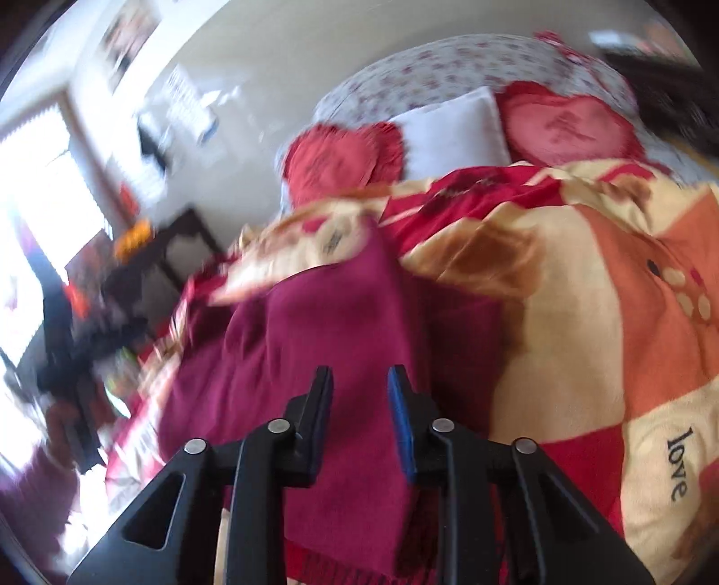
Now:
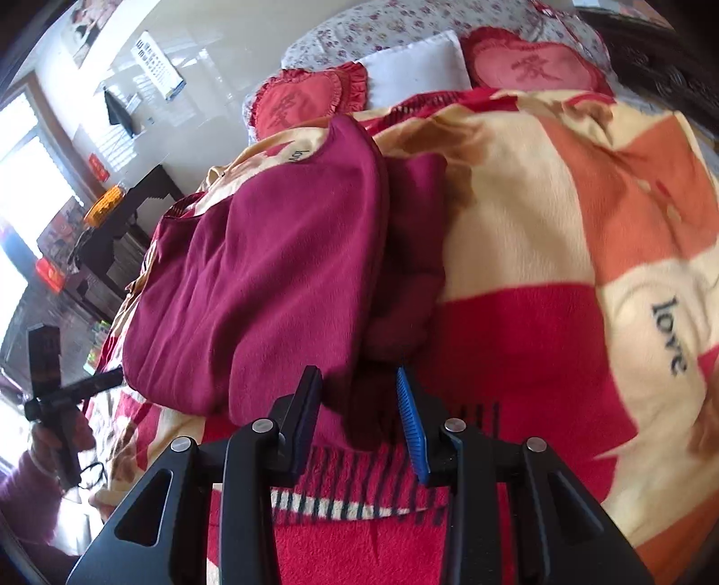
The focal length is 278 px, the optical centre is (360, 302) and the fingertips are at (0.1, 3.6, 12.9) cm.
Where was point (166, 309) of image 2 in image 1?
[202, 394]
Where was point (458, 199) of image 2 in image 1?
[511, 344]
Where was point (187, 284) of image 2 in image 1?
[224, 375]
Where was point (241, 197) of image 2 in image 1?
[280, 301]
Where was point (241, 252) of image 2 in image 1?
[284, 366]
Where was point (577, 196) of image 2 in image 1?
[621, 326]
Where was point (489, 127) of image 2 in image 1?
[541, 237]
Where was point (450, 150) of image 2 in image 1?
[504, 272]
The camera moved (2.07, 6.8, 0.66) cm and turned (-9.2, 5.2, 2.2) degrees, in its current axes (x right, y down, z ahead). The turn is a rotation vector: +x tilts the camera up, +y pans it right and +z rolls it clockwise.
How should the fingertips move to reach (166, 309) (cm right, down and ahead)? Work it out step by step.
Same point in image 1: (202, 394)
Lens distortion: too large to triangulate
Estimated depth ≈ 26.9 cm
Right of the camera ≈ -22.9 cm
Down from the camera ≈ 0.9 cm
Offset = (right, down, depth) - fingertips = (-22.9, 0.9, 26.9) - (0.1, 3.6, 12.9) = (-23.0, -2.7, 14.0) cm
Between the fingers? no
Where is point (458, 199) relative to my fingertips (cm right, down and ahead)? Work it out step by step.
Same point in image 1: (511, 344)
Lens distortion: too large to triangulate
Estimated depth ≈ 17.4 cm
Right of the camera ≈ 6.8 cm
Down from the camera ≈ -7.1 cm
Offset = (right, down, depth) - fingertips = (6.8, -7.1, 17.4) - (0.1, 3.6, 12.9) = (6.7, -10.7, 4.5) cm
Between the fingers? no
